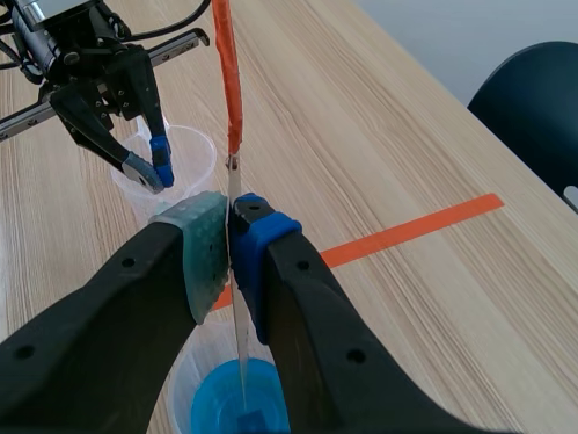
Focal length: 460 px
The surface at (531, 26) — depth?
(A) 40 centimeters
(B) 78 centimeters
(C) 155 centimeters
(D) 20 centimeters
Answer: (B)
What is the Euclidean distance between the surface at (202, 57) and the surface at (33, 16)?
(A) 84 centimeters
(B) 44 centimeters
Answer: (B)
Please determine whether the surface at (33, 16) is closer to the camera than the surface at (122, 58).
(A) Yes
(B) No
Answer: (A)
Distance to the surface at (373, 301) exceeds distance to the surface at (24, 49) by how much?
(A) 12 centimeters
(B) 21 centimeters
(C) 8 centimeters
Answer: (A)
